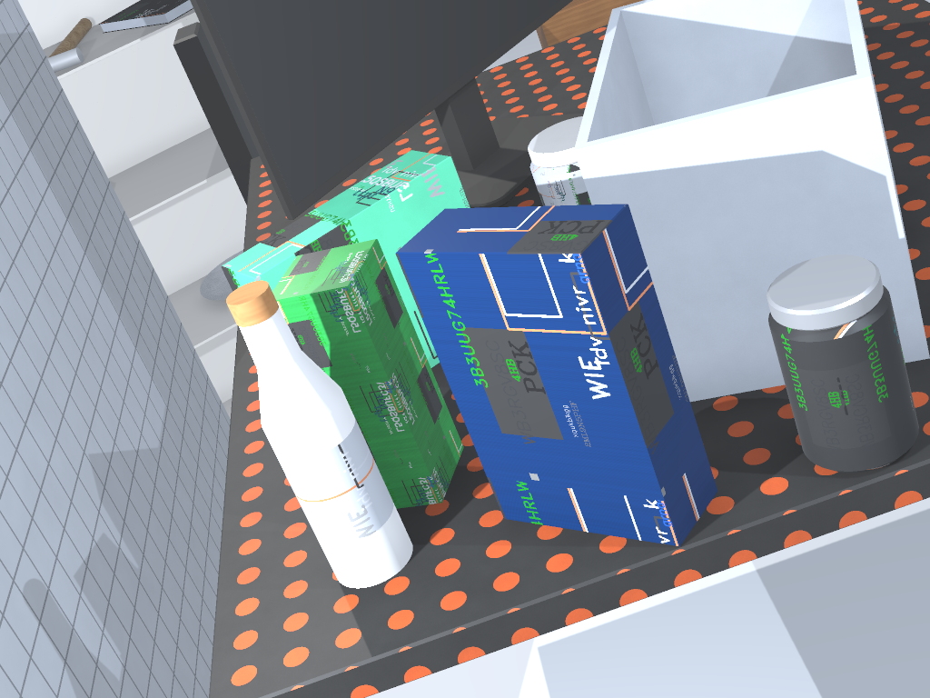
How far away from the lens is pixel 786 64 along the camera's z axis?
46.22 inches

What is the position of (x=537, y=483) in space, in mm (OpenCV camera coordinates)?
(50, 93, 934)

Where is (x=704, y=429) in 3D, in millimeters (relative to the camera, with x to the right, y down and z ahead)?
(175, 59, 991)

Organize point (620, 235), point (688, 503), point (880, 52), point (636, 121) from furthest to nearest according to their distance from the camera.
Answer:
point (880, 52) → point (636, 121) → point (688, 503) → point (620, 235)

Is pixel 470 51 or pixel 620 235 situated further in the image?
pixel 470 51

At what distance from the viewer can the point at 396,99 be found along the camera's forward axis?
144.7 centimetres

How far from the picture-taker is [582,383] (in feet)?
2.79

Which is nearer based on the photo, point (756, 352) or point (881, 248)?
point (881, 248)

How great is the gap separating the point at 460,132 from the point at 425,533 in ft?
2.19

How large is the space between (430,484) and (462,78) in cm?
65.2

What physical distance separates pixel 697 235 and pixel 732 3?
11.83 inches

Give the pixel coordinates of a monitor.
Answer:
(373, 85)

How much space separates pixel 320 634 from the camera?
93.8 centimetres

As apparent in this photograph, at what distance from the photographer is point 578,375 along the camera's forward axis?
847 mm

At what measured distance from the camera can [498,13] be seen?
1566 millimetres

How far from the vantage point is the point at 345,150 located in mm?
1395

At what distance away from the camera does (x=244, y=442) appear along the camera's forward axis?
1214 mm

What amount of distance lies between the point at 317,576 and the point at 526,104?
889 millimetres
